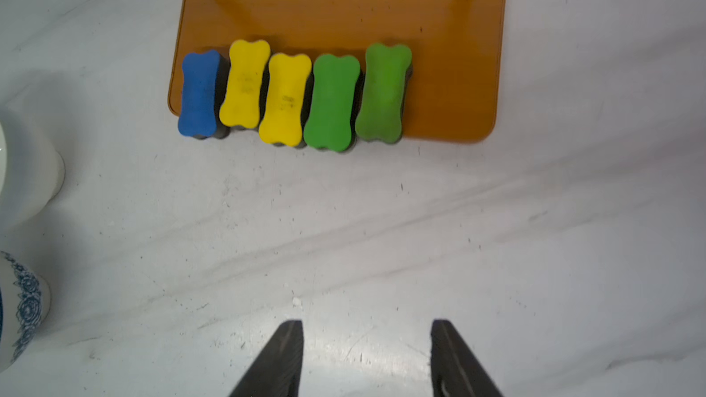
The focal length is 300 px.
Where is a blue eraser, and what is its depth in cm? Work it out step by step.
Location: (204, 67)
Edge pixels: (202, 53), (203, 138)
Apparent size = √((203 - 202)² + (138 - 53)²) = 85 px
Actual size ≈ 6.9 cm
Depth = focal length × actual size / apparent size = 300 × 6.9 / 85 = 24.4 cm
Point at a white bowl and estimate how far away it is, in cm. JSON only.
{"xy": [17, 307], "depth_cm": 25.2}
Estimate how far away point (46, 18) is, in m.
0.33
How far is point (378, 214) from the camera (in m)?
0.25
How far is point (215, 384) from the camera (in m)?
0.26
